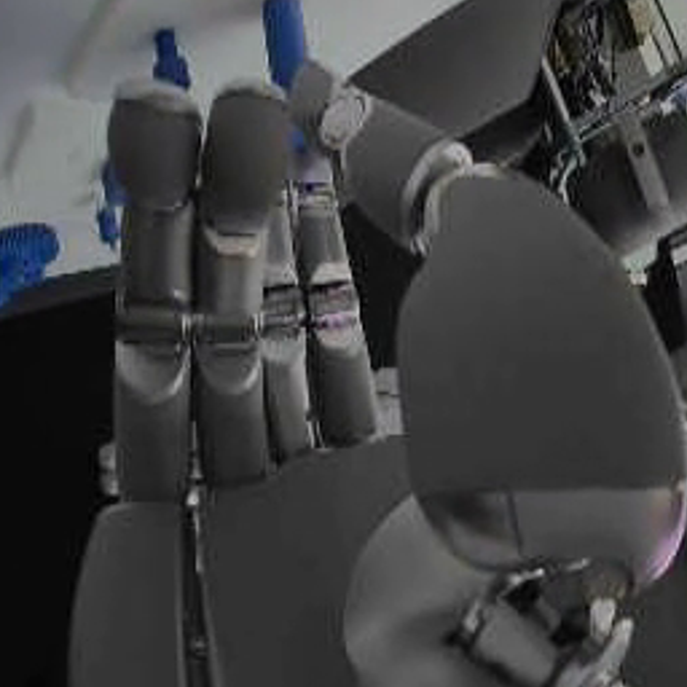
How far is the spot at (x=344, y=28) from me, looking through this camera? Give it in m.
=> I'd estimate 0.155 m.
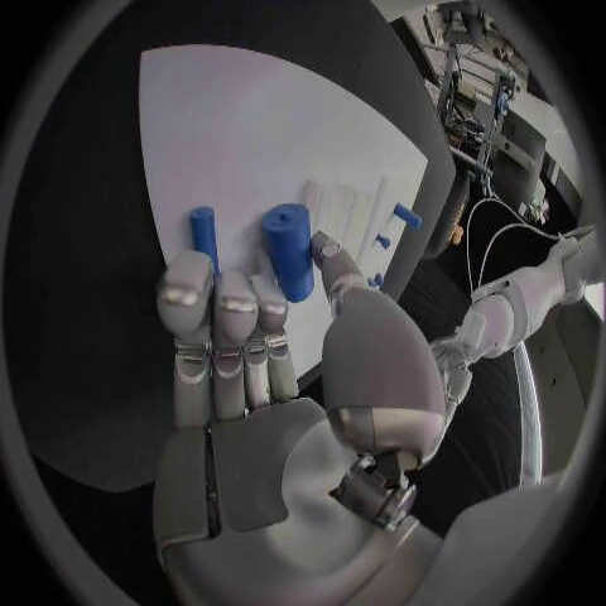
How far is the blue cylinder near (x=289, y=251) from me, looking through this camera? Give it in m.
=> I'd estimate 0.114 m.
